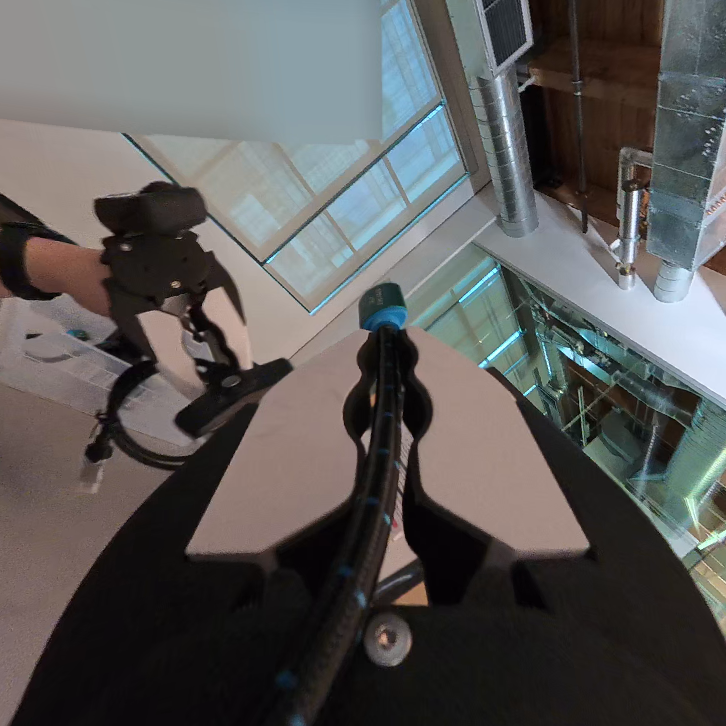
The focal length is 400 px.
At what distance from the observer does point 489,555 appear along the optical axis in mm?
63

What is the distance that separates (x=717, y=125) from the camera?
5.172 ft

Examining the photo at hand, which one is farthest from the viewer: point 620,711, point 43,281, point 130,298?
point 43,281

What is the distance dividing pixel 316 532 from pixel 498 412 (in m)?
0.048

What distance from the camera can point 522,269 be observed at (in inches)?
134.46

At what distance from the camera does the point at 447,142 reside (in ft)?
11.628

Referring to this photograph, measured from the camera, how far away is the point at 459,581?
0.072 metres

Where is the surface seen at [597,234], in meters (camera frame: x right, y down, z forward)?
(1.962, -1.078, 3.220)

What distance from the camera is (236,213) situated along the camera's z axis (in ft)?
10.128

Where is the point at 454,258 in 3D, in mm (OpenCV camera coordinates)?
(934, -1051, 3990)

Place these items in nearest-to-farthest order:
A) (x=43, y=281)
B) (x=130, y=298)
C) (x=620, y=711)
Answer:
(x=620, y=711), (x=130, y=298), (x=43, y=281)

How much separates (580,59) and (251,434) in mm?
3436

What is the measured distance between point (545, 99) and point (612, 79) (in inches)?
39.39

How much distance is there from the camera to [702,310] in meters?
2.566

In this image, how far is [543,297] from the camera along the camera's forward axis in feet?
13.650

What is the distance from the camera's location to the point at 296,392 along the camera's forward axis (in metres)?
0.101

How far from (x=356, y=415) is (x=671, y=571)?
0.216ft

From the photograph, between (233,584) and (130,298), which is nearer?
(233,584)

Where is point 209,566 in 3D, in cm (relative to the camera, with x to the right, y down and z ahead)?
(-2.3, 3.1, 6.5)

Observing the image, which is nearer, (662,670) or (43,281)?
(662,670)

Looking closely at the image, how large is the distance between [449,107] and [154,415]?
3575mm

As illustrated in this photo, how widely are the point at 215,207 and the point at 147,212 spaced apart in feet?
10.065
